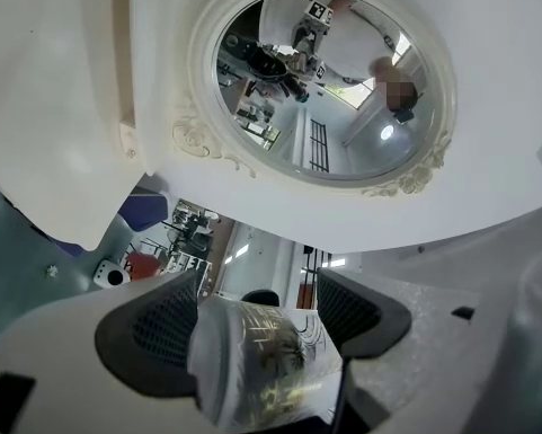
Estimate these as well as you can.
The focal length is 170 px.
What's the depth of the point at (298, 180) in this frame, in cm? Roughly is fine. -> 52 cm
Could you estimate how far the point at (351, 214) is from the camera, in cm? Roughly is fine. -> 66 cm
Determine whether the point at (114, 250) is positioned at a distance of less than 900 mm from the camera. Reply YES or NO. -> NO
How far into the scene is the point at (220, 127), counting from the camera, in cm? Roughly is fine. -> 39 cm
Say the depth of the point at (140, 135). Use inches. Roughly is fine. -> 12 in
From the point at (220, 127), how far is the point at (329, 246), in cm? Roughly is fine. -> 104 cm
